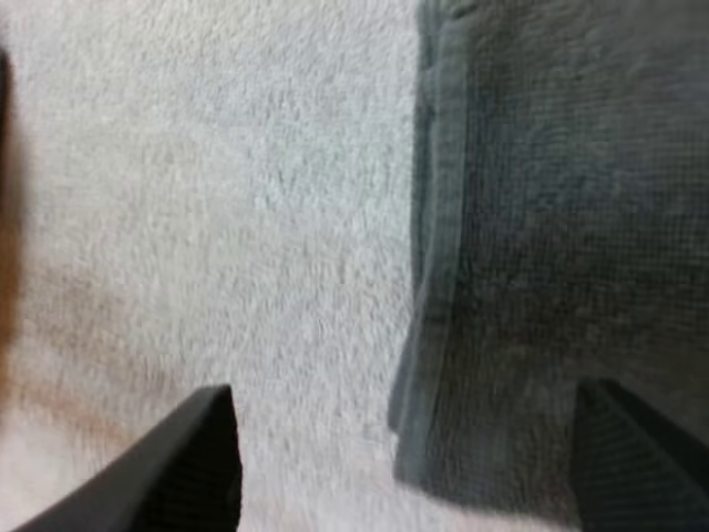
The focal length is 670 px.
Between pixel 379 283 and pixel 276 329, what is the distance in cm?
4.7

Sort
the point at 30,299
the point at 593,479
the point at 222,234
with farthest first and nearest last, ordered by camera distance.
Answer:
the point at 30,299 > the point at 222,234 > the point at 593,479

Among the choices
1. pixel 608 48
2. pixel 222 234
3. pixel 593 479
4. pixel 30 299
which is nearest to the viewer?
pixel 593 479

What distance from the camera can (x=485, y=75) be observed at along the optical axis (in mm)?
194

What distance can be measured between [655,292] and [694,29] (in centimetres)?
6.5

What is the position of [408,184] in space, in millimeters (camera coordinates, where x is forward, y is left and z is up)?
(211, -14, 29)

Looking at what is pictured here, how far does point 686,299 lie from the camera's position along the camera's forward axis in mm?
169

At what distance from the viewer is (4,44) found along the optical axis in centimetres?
32.2

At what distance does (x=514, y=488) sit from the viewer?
197mm

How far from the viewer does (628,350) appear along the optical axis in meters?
0.177

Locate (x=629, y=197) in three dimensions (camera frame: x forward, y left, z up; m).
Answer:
(0.176, -0.069, 0.020)

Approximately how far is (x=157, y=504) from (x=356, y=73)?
0.558 feet

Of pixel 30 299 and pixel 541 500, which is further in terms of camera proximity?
pixel 30 299

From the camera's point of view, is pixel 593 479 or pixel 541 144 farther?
pixel 541 144

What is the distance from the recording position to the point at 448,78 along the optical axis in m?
0.200

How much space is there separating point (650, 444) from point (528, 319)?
0.104 metres

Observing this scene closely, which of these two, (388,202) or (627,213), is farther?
(388,202)

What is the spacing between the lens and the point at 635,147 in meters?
0.174

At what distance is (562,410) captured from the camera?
188 millimetres

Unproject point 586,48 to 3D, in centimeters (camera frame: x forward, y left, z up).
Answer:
(17.9, -5.9, 6.0)

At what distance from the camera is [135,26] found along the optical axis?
0.273 metres

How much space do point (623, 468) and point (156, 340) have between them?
0.219m

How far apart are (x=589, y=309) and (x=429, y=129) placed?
71 millimetres
